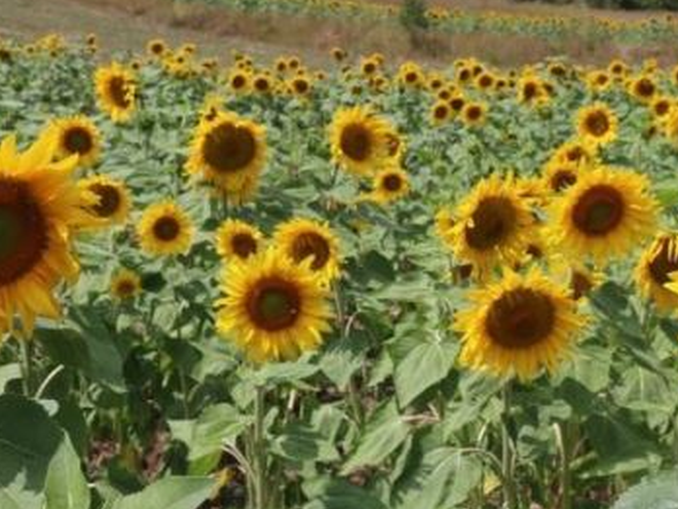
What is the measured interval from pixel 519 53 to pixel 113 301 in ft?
60.0

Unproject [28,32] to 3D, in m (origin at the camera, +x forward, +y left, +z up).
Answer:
(18.69, 5.39, 3.90)

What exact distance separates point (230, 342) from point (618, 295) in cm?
111

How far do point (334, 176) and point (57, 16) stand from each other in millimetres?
17635

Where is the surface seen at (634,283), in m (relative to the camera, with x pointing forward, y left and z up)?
(3.24, -0.94, -0.09)

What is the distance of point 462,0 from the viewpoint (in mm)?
36459

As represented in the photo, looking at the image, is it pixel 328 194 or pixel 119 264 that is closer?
pixel 119 264

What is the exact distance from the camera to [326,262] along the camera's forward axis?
3301 mm

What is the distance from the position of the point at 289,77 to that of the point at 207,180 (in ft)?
13.8

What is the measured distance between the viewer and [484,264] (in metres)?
3.13

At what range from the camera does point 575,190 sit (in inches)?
120

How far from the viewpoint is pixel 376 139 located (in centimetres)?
476

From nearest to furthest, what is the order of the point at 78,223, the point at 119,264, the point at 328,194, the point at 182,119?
the point at 78,223 → the point at 119,264 → the point at 328,194 → the point at 182,119

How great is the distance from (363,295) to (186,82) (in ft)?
16.7

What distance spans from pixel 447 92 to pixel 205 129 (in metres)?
4.08

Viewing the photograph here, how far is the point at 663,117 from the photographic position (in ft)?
20.4

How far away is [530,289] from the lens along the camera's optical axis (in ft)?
8.44

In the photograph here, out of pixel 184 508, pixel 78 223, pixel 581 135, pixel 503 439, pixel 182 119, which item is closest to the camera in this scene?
pixel 184 508

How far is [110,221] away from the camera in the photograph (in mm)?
3646

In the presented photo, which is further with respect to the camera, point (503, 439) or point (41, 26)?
point (41, 26)

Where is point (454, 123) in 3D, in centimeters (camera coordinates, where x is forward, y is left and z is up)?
(752, -85, 96)

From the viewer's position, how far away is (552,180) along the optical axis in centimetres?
372

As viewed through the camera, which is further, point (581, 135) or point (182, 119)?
point (182, 119)
